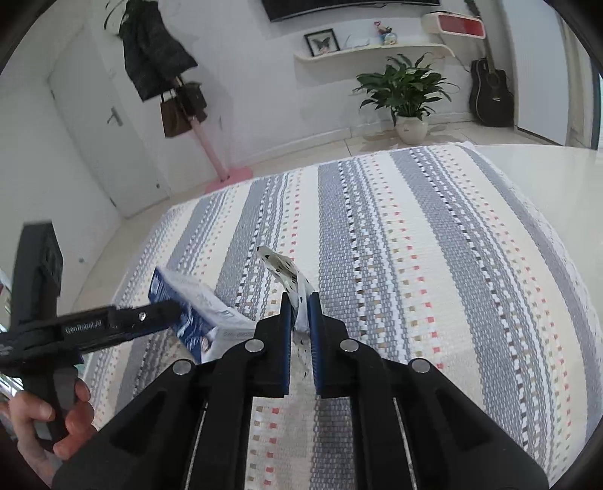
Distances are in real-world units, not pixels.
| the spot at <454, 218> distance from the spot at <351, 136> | 1.41 m. |
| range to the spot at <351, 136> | 1.42 m. |
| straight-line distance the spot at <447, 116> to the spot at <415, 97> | 0.58 m. |
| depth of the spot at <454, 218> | 0.21 m. |
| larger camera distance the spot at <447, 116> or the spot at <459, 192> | The spot at <447, 116>. |
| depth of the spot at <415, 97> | 0.88 m. |
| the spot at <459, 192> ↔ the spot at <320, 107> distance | 1.34 m. |
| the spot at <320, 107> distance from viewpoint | 1.30 m. |
